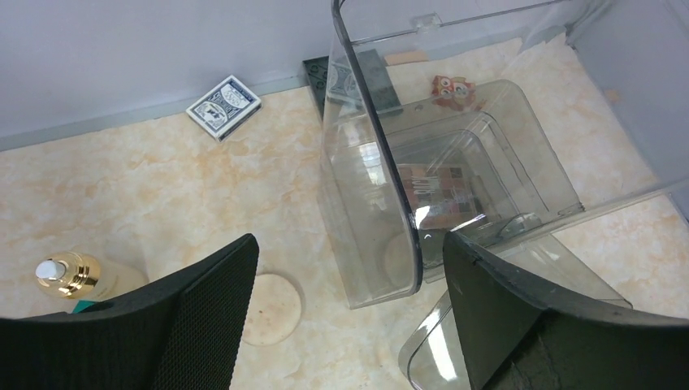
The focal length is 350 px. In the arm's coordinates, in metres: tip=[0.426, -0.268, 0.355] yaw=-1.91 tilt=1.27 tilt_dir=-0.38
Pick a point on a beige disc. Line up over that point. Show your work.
Beige disc: at (274, 314)
Going straight down, the gripper lands at: (320, 309)
Error right in the image ≈ -0.057 m
Error up in the image ≈ -0.007 m
Image right, in the arm's axes = (cos(yaw), sin(yaw)) = (cos(-1.91), sin(-1.91)) = (-0.333, -0.943)
Image up, in the arm's axes = (-sin(yaw), cos(yaw)) = (0.943, -0.333)
Move = error right * image right + error up * image up = -0.057 * (-0.333, -0.943) + (-0.007) * (0.943, -0.333) = (0.012, 0.056) m
New position = tip + move = (0.426, -0.268) + (0.012, 0.056) = (0.438, -0.212) m
Length of the move = sqrt(0.012^2 + 0.056^2) = 0.057 m
Lined up to begin with (within 0.02 m)? 0.057 >= 0.02, so no
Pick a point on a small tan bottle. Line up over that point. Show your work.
Small tan bottle: at (75, 276)
Going straight down, the gripper lands at: (320, 309)
Error right in the image ≈ -0.223 m
Error up in the image ≈ 0.013 m
Image right, in the arm's axes = (cos(yaw), sin(yaw)) = (cos(-1.91), sin(-1.91)) = (-0.333, -0.943)
Image up, in the arm's axes = (-sin(yaw), cos(yaw)) = (0.943, -0.333)
Move = error right * image right + error up * image up = -0.223 * (-0.333, -0.943) + 0.013 * (0.943, -0.333) = (0.087, 0.206) m
New position = tip + move = (0.426, -0.268) + (0.087, 0.206) = (0.513, -0.062) m
Length of the move = sqrt(0.087^2 + 0.206^2) = 0.224 m
Lined up to begin with (within 0.02 m)? 0.224 >= 0.02, so no
